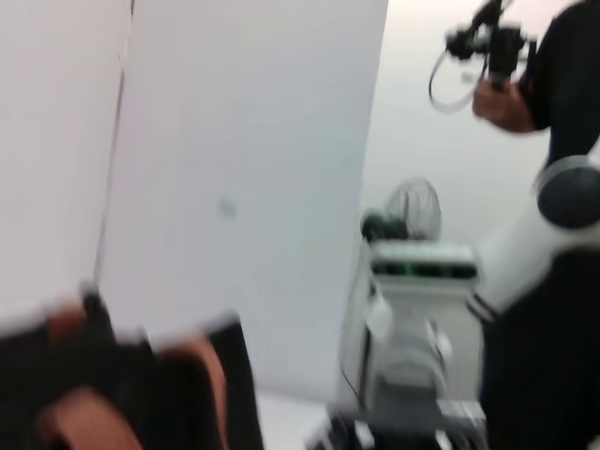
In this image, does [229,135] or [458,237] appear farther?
[458,237]

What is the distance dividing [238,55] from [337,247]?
35.3cm

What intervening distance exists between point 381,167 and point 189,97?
198.6 centimetres

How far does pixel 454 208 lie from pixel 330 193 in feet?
6.59

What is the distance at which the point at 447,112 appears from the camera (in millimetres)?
2776

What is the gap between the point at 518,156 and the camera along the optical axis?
2755 mm

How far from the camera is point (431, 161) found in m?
2.80

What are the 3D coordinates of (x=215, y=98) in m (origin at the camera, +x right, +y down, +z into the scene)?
(-0.130, -0.213, 0.945)

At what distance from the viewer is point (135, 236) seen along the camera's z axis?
97.1cm

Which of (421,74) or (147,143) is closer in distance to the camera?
(147,143)

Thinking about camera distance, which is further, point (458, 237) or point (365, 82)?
point (458, 237)

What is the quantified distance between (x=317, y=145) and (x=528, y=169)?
2.13 meters

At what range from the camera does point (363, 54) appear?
0.91 m

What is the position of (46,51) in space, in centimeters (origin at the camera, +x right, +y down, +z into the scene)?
(-31.7, -22.7, 74.0)

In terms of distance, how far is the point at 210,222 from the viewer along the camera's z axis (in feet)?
3.13

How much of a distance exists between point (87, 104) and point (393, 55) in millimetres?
2178

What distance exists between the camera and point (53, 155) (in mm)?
799

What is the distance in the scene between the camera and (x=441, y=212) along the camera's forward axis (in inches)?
109.81

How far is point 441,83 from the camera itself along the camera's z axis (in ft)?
9.07

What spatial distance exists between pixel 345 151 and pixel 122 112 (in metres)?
0.38

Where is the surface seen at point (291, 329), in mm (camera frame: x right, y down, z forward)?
(-4, 165, 923)
